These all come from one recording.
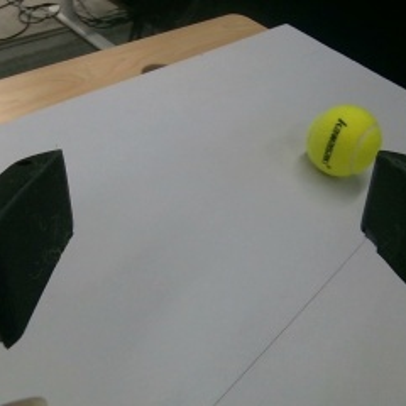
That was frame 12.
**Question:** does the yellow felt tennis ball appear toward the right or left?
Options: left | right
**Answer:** right

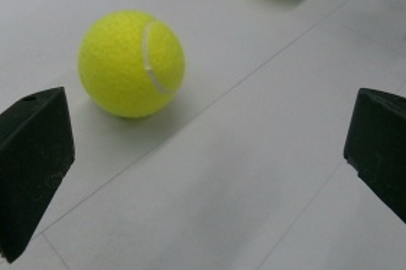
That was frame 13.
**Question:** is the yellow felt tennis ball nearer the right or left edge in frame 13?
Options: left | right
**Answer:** left

